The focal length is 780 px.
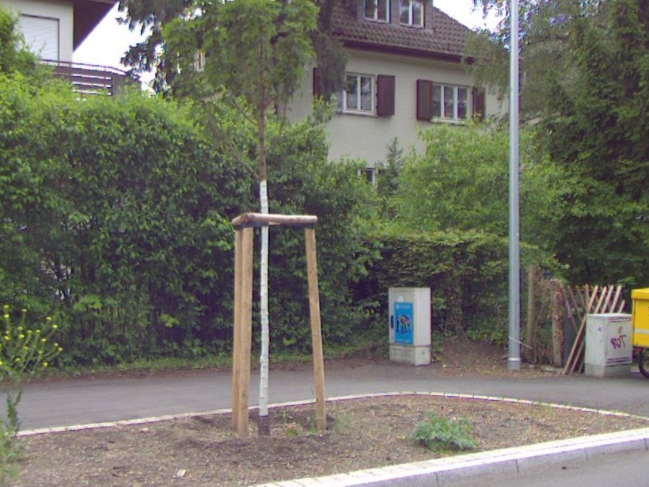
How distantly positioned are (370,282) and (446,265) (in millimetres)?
1691

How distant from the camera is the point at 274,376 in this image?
10.2 meters

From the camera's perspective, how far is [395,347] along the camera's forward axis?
12.5 m

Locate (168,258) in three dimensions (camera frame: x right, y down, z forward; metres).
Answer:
(-2.18, 0.20, 10.71)

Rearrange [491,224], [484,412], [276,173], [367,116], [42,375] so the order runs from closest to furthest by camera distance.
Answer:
[484,412]
[42,375]
[276,173]
[491,224]
[367,116]

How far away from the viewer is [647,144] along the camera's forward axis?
1433cm

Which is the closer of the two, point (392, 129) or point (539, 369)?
point (539, 369)

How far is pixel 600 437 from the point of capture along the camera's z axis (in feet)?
24.0

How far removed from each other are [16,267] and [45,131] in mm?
1701

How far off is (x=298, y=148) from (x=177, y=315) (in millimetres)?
3552

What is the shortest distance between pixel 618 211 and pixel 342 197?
490cm

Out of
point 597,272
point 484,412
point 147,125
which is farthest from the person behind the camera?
point 597,272

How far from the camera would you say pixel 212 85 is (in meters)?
6.97

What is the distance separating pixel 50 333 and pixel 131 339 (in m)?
1.21

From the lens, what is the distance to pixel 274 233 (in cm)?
1181

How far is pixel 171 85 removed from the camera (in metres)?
6.60

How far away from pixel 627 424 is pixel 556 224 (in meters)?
7.96

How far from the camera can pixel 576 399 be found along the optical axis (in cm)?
925

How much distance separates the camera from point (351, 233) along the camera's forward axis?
13266 mm

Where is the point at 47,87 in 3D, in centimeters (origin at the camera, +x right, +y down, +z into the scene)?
(-387, -212, 1053)

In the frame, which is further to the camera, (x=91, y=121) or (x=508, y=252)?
(x=508, y=252)

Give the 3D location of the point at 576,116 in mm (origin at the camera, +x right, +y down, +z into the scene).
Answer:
(4327, -2123, 14847)

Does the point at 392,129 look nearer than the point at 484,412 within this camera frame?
No
